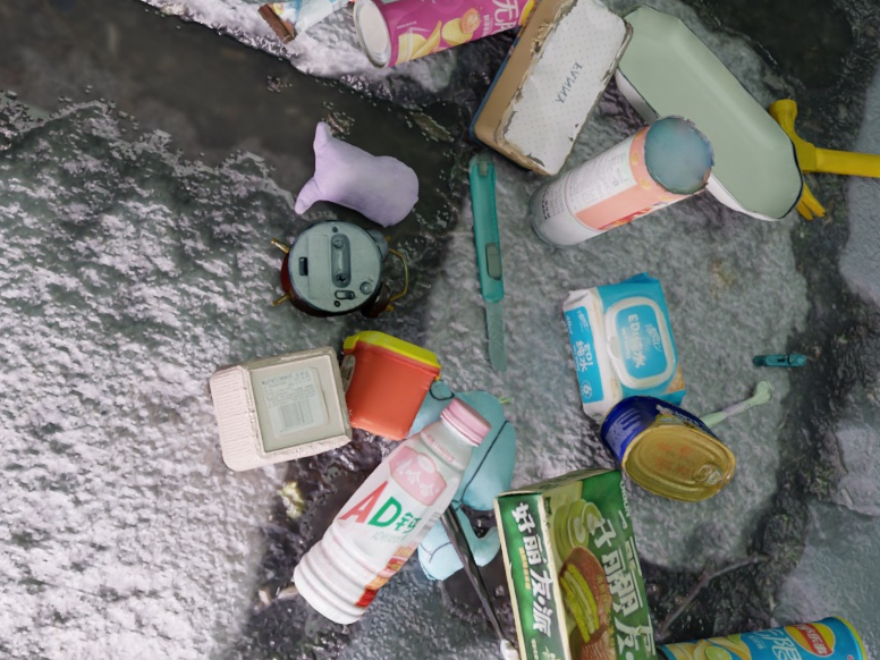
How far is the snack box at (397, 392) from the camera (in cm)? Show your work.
Edge pixels: (391, 335), (391, 440)
Physical span parallel to the image plane ≈ 8.9 cm
Span in pixels = 440 - 335 = 105 px
Focal length ≈ 1040 px
Distance from the camera = focal length · physical span / span in pixels = 1040 · 8.9 / 105 = 88.2 cm
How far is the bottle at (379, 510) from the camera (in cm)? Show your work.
Edge pixels: (474, 409), (314, 609)
Physical span parallel to the image plane ≈ 20.8 cm
Span in pixels = √((474 - 314)² + (609 - 409)²) = 256 px
Distance from the camera = focal length · physical span / span in pixels = 1040 · 20.8 / 256 = 84.5 cm
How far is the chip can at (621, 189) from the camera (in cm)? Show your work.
Edge pixels: (536, 234), (707, 137)
Physical span parallel to the image plane ≈ 17.6 cm
Span in pixels = √((707 - 536)² + (234 - 137)²) = 197 px
Distance from the camera = focal length · physical span / span in pixels = 1040 · 17.6 / 197 = 92.9 cm
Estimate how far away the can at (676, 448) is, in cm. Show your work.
Edge pixels: (618, 402), (712, 496)
Physical span parallel to the image plane ≈ 12.4 cm
Span in pixels = √((712 - 618)² + (496 - 402)²) = 133 px
Distance from the camera = focal length · physical span / span in pixels = 1040 · 12.4 / 133 = 97.0 cm
